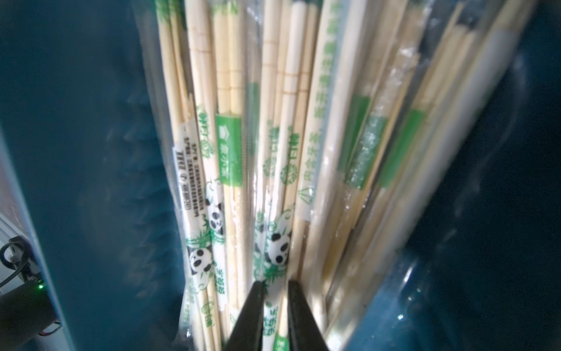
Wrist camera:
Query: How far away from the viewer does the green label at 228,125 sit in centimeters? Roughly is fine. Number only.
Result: 7
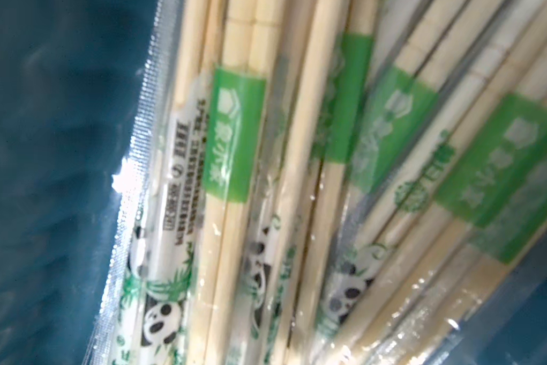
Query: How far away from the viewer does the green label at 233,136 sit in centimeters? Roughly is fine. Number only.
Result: 8
